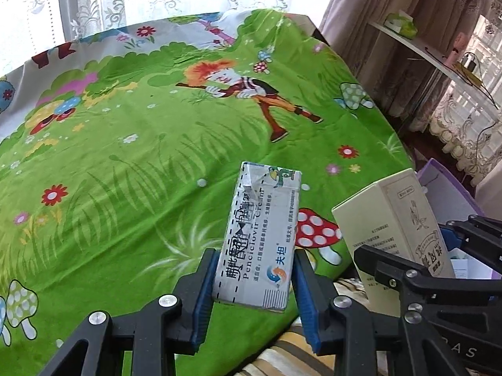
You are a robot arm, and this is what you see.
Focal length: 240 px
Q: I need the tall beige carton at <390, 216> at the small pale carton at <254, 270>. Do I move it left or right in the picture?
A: left
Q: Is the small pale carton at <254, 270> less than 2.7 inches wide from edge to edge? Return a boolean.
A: true
